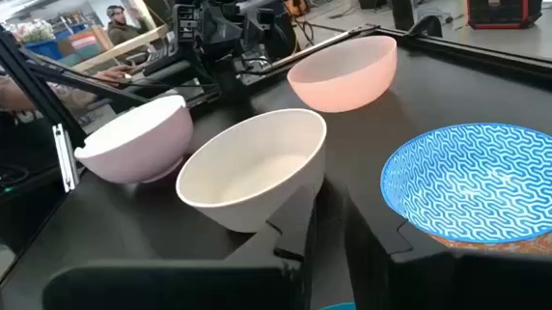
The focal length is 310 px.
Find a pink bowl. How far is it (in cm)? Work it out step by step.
Position in the image: (341, 78)
Edges: (298, 93), (396, 58)
Size in pixels = √((396 - 298)² + (93 - 58)²) = 104 px
Physical size ≈ 15.5 cm
Depth = focal length × physical size / size in pixels = 310 × 15.5 / 104 = 46.2 cm
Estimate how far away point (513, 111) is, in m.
0.341
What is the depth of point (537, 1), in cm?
238.4
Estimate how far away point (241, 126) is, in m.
0.396
